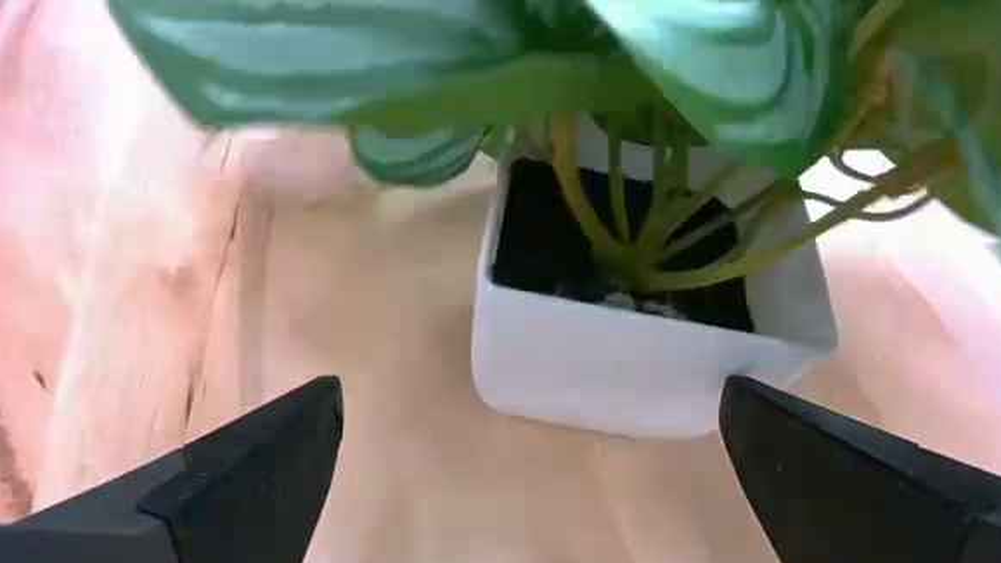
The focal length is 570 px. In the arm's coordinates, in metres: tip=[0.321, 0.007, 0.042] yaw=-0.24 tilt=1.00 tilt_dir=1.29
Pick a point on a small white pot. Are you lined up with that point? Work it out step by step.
Small white pot: at (646, 338)
Going straight down, the gripper lands at: (521, 493)
Error right in the image ≈ 0.022 m
Error up in the image ≈ 0.016 m
Image right, in the arm's axes = (cos(yaw), sin(yaw)) = (cos(-0.24), sin(-0.24)) = (0.971, -0.238)
Image up, in the arm's axes = (-sin(yaw), cos(yaw)) = (0.238, 0.971)
Move = error right * image right + error up * image up = 0.022 * (0.971, -0.238) + 0.016 * (0.238, 0.971) = (0.025, 0.010) m
Target = tip + move = (0.321, 0.007) + (0.025, 0.010) = (0.346, 0.017) m
Distance to move = sqrt(0.025^2 + 0.010^2) = 0.027 m
Lined up (within 0.02 m)? 0.027 >= 0.02, so no
